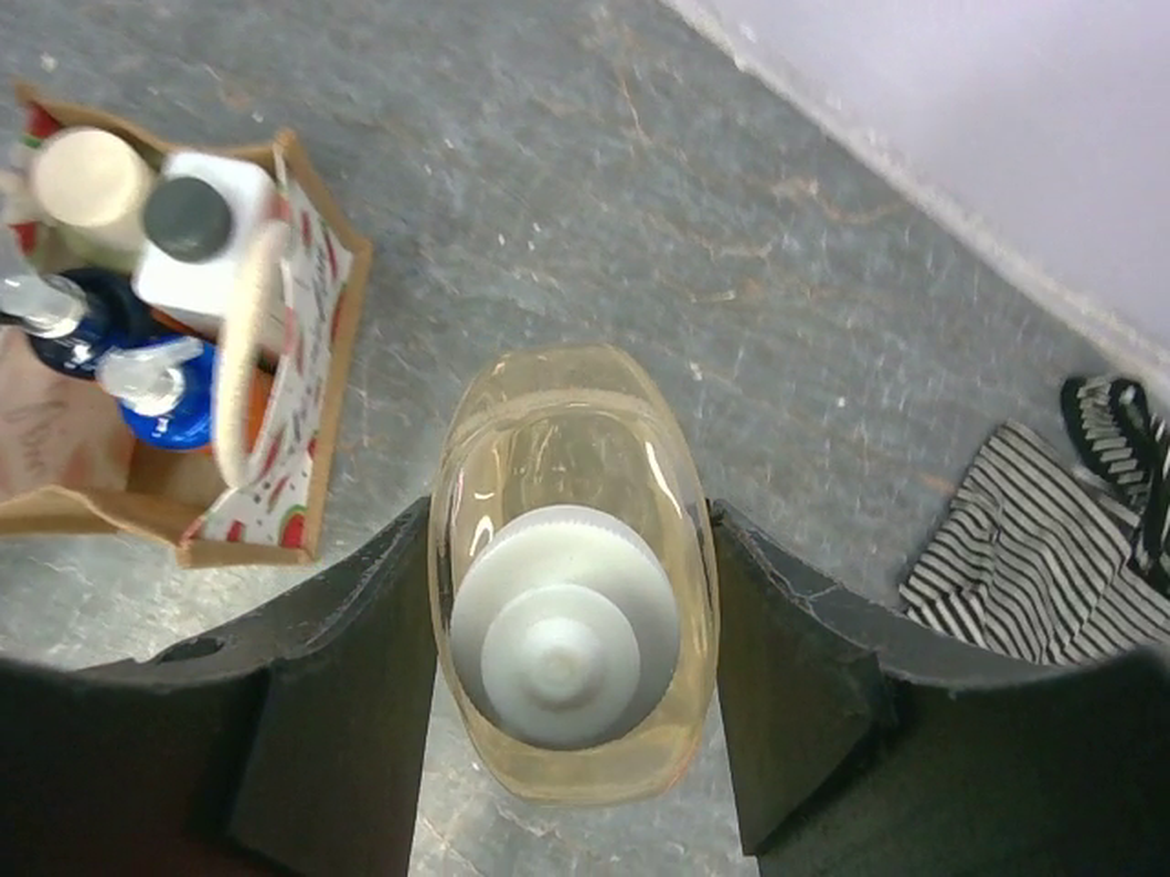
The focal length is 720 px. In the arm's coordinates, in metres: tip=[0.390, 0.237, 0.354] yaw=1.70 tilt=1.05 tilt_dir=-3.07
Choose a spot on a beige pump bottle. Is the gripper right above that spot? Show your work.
Beige pump bottle: pixel (574, 592)
Where the gripper would land: (576, 521)
Error right in the picture ≈ -0.004 m
Error up in the picture ≈ -0.013 m
Picture right, in the arm's axes = (cos(yaw), sin(yaw)) = (cos(1.70), sin(1.70)) = (-0.129, 0.992)
Picture up, in the arm's axes = (-sin(yaw), cos(yaw)) = (-0.992, -0.129)
Move = error right * picture right + error up * picture up = -0.004 * (-0.129, 0.992) + (-0.013) * (-0.992, -0.129) = (0.013, -0.002) m
Target = tip + move = (0.390, 0.237) + (0.013, -0.002) = (0.403, 0.235) m
Length of the move = sqrt(0.013^2 + (-0.002)^2) = 0.013 m
Lined up (within 0.02 m)? 0.013 < 0.02, so yes
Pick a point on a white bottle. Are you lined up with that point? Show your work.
White bottle: pixel (212, 201)
Where the gripper would land: (576, 521)
Error right in the picture ≈ -0.145 m
Error up in the picture ≈ 0.143 m
Picture right, in the arm's axes = (cos(yaw), sin(yaw)) = (cos(1.70), sin(1.70)) = (-0.129, 0.992)
Picture up, in the arm's axes = (-sin(yaw), cos(yaw)) = (-0.992, -0.129)
Move = error right * picture right + error up * picture up = -0.145 * (-0.129, 0.992) + 0.143 * (-0.992, -0.129) = (-0.123, -0.162) m
Target = tip + move = (0.390, 0.237) + (-0.123, -0.162) = (0.267, 0.075) m
Length of the move = sqrt((-0.123)^2 + (-0.162)^2) = 0.203 m
Lined up (within 0.02 m)? 0.203 >= 0.02, so no
